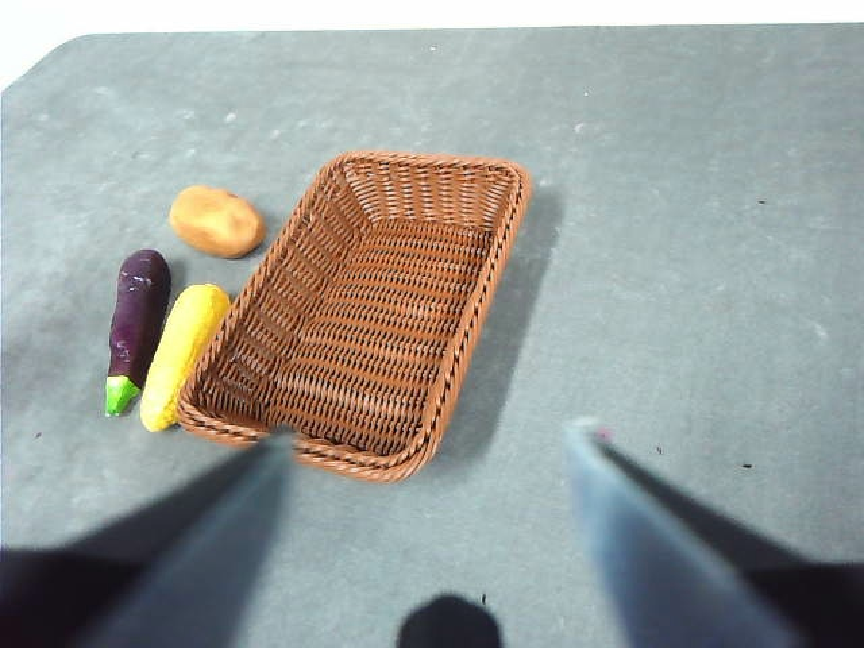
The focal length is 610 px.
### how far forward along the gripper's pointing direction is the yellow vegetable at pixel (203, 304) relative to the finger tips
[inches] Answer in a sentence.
The forward offset of the yellow vegetable at pixel (203, 304) from the gripper's fingertips along the gripper's axis is 13.9 inches.

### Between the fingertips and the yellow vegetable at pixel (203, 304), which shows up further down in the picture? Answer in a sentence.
In the picture, the fingertips appear further down.

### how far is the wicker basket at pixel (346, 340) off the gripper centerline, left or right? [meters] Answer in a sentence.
The sideways correction needed to align the end effector with the wicker basket at pixel (346, 340) is 0.075 meters to the left.

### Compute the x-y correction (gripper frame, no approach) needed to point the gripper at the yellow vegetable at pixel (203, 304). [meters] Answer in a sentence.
To line the gripper up with the yellow vegetable at pixel (203, 304) in its own frame, it should move 0.194 meters to the left and 0.094 meters down.

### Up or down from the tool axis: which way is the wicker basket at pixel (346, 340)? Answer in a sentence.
To aim directly at the wicker basket at pixel (346, 340), the end effector must shift, in its own frame, down.

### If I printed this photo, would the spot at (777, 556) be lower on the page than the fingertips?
Yes.

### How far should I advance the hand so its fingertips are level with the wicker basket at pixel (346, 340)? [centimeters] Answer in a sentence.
Only counting the approach direction, the wicker basket at pixel (346, 340) is forward of the fingertip plane by 32.8 centimeters.

